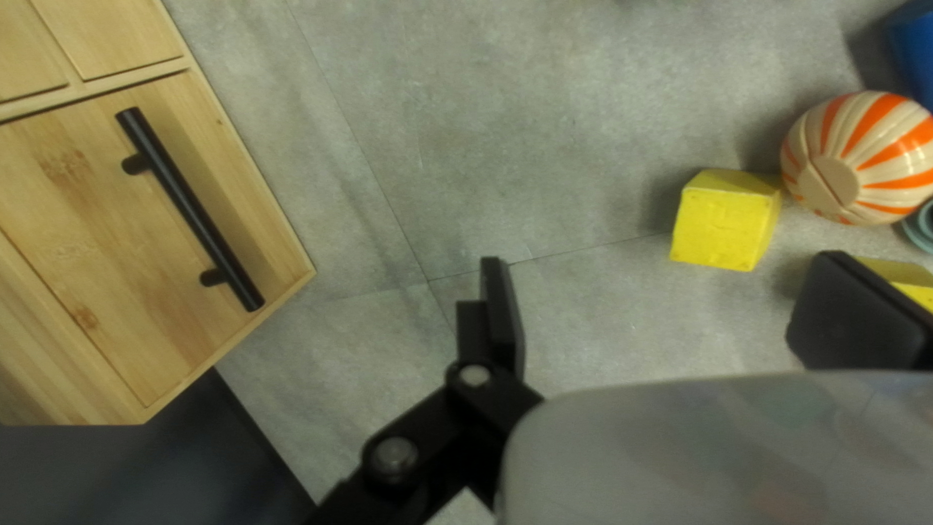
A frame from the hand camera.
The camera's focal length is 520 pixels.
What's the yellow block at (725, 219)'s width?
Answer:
4.3 cm
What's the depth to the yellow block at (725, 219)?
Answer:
24.1 cm
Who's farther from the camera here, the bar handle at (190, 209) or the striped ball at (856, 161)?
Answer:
The bar handle
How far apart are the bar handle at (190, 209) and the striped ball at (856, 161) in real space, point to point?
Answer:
31.0 cm
